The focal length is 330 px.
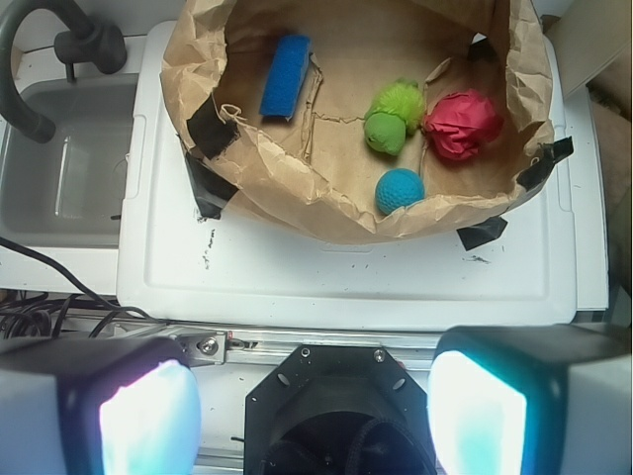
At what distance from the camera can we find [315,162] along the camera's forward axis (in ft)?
0.985

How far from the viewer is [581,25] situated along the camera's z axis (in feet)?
0.828

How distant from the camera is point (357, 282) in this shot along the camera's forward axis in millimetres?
287

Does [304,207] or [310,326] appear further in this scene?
[310,326]

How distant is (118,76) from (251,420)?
0.368 metres

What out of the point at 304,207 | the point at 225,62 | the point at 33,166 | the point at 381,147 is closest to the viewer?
the point at 304,207

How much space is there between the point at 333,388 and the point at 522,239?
0.700ft

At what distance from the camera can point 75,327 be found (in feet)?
0.987

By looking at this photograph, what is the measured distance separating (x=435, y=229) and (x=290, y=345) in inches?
6.71

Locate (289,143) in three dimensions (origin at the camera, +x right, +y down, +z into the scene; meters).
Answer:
(-0.011, -0.091, 0.301)

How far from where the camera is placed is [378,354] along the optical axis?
10.52 inches

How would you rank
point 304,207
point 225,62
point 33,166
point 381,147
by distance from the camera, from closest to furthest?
point 304,207
point 225,62
point 381,147
point 33,166

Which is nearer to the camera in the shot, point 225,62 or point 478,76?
point 225,62

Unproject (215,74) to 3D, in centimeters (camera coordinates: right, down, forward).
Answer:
(-5.5, -10.8, 20.5)

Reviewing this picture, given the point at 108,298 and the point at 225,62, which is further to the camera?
the point at 108,298

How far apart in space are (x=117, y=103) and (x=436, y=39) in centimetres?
35.0

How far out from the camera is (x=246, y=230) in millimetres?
298

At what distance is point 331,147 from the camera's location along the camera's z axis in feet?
0.991

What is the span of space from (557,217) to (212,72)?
31.6 centimetres

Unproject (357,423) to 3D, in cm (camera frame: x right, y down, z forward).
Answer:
(3.2, 10.3, 18.3)

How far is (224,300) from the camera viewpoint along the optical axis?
290 mm

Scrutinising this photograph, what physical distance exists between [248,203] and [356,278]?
11.9 cm

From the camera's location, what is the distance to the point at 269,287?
0.290m
